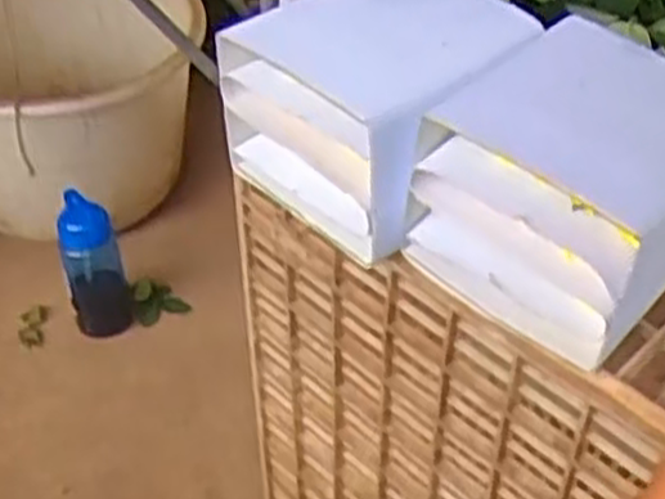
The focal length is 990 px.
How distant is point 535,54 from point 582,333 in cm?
21.2

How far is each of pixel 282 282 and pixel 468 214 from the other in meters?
0.347

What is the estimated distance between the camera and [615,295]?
0.689m

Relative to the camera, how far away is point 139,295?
184.4 cm

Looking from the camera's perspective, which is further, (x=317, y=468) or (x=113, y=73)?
(x=113, y=73)

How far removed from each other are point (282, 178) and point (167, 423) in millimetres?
898

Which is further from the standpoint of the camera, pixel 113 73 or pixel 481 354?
pixel 113 73

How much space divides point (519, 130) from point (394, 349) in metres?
0.301

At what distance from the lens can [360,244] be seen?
823mm

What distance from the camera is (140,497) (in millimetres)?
1535

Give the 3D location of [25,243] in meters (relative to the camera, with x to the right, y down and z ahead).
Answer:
(-0.597, -0.012, 1.974)

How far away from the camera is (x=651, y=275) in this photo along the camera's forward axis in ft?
2.367

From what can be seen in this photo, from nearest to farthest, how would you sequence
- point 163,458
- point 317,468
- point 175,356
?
point 317,468
point 163,458
point 175,356

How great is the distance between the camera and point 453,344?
33.93 inches

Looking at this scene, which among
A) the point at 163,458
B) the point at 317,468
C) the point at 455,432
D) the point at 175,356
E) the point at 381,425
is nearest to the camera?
the point at 455,432

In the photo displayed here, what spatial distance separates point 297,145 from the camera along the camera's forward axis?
80.3 centimetres

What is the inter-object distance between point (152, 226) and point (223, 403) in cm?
43.1

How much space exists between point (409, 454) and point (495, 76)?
44.5 cm

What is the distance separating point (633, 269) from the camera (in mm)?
669

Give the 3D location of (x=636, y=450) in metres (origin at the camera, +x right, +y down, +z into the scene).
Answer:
(0.231, 0.154, 0.745)

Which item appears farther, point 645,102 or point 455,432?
point 455,432

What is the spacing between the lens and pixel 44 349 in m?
1.776

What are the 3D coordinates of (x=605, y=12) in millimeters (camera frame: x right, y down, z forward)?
(236, -205, 841)
